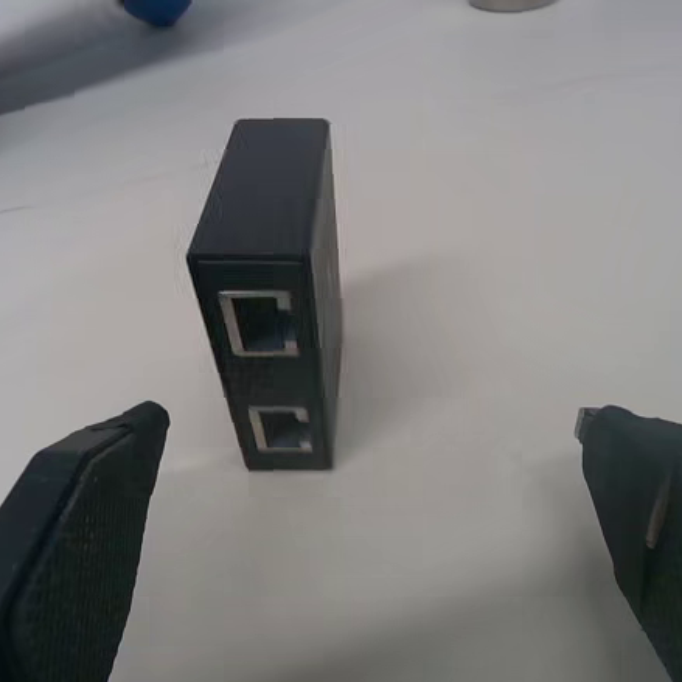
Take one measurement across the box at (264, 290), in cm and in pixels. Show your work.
Real size: about 6.8 cm
Endpoints: (253, 120), (277, 470)
Apparent size = sqrt((277 - 253)^2 + (470 - 120)^2) = 351 px
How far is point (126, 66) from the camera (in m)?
0.303
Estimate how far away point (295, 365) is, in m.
0.102
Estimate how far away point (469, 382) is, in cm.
13.0
